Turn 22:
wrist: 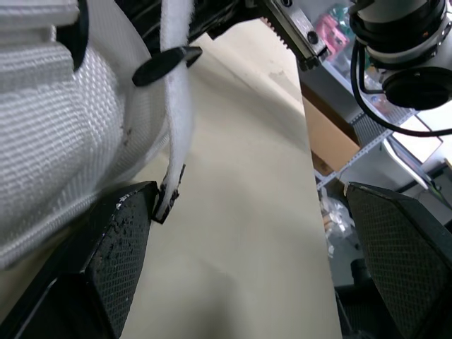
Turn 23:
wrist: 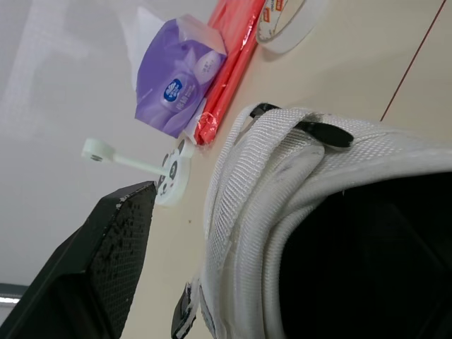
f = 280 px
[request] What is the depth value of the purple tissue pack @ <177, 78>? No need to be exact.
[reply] I'd say 30 centimetres.
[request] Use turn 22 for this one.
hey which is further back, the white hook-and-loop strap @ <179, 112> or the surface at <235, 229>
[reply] The surface at <235, 229> is further away.
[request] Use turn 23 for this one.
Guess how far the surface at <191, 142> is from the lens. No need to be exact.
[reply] The depth is 38 centimetres.
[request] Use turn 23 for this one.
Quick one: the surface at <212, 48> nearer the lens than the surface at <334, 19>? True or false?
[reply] false
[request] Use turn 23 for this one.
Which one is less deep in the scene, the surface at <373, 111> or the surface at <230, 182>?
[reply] The surface at <230, 182>, by the look of it.
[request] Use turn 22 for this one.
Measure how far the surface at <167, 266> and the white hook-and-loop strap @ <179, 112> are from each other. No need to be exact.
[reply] My estimate is 5 centimetres.
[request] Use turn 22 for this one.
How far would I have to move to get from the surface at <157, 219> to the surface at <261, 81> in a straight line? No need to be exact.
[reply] Straight line: 24 centimetres.
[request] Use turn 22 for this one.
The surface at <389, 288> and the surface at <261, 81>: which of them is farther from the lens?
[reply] The surface at <261, 81> lies farther out.
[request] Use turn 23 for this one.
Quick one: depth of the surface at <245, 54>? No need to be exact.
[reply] Its depth is about 29 centimetres.
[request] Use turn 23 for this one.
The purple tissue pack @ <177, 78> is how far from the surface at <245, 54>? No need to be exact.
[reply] Straight line: 8 centimetres.
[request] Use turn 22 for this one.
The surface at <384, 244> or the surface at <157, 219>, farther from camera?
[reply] I'd go with the surface at <157, 219>.
